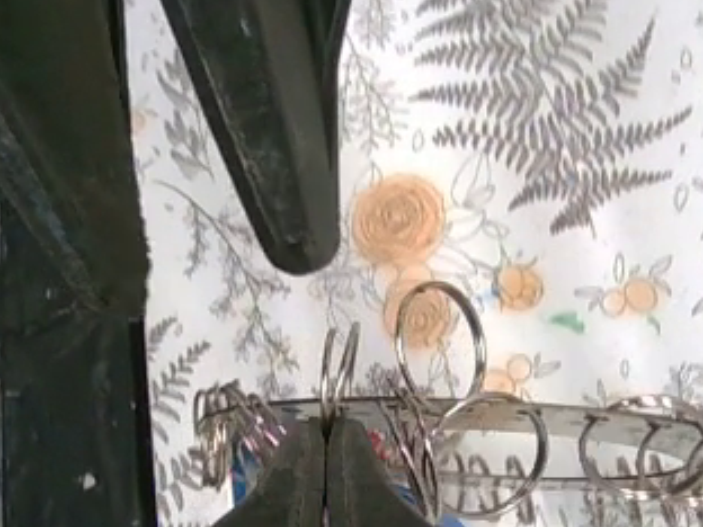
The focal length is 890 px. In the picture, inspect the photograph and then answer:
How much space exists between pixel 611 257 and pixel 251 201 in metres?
0.253

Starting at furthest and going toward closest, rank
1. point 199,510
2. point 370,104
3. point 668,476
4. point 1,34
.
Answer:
1. point 370,104
2. point 199,510
3. point 668,476
4. point 1,34

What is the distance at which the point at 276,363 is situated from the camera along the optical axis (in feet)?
1.150

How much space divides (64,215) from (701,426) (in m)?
0.249

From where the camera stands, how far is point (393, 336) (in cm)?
34.2

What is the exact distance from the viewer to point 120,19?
44.3 cm

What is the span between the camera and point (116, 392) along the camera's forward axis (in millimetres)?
366

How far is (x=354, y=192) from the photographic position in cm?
36.9

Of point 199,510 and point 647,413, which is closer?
point 647,413

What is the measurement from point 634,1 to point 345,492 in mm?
316

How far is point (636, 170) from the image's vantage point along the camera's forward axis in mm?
341

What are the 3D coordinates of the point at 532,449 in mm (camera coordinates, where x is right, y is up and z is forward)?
(64, -66, 311)

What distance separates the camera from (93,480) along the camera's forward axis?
0.354 m

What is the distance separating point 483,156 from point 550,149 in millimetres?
27

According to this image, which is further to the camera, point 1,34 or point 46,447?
point 46,447

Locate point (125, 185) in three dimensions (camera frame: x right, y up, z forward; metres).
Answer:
(-0.030, 0.010, 0.118)

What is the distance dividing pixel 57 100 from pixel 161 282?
27.7 centimetres

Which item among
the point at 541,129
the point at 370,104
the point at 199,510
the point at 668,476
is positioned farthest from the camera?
the point at 370,104

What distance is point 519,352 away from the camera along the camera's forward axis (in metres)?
0.326

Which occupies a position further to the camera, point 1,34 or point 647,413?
point 647,413

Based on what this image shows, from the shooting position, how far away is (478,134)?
0.365 m

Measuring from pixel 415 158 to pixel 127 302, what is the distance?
0.871 ft

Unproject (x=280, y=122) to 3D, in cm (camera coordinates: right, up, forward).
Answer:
(-0.8, 1.5, 9.8)
